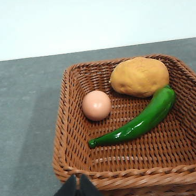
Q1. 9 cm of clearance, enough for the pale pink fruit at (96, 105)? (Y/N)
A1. Y

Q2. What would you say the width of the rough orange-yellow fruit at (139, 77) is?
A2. 9.1 cm

